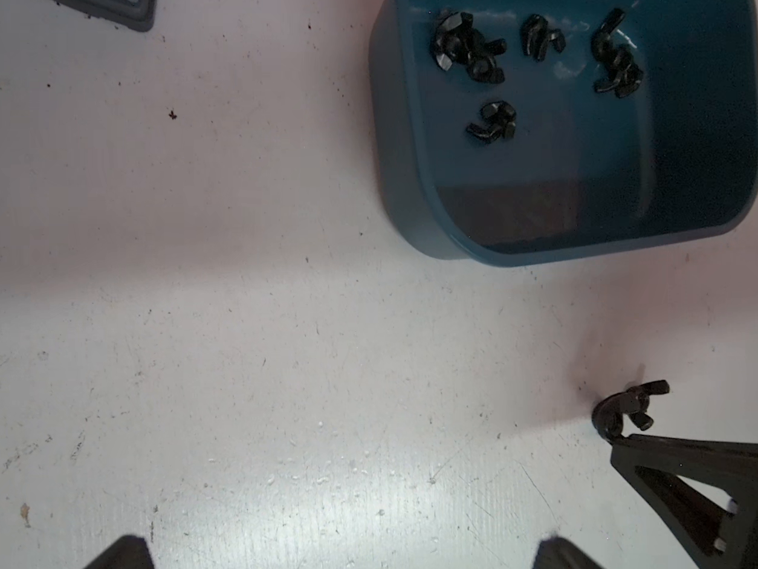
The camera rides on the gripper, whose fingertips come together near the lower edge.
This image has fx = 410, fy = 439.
For the next grasp on the black wing nut near (627,408), shift left or shift right? Answer: Looks like right.
How far from the camera would you say the black wing nut near (627,408) is? Use cm. Answer: Estimated at 29.8 cm.
